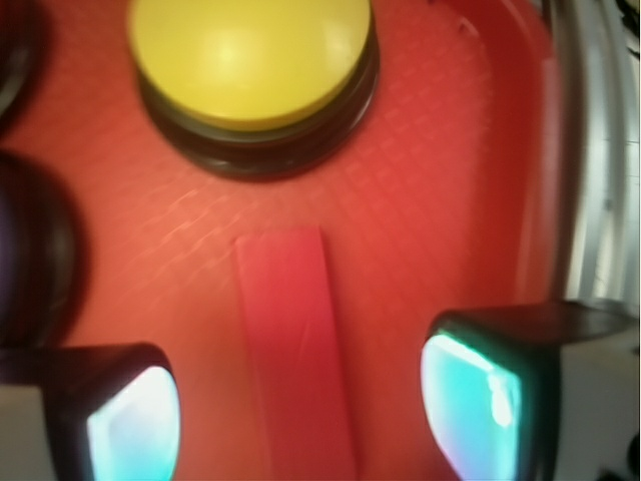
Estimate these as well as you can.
**Question:** Can the camera see the block right now?
**Answer:** Yes

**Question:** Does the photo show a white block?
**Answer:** No

**Question:** Is a yellow button in the frame?
**Answer:** Yes

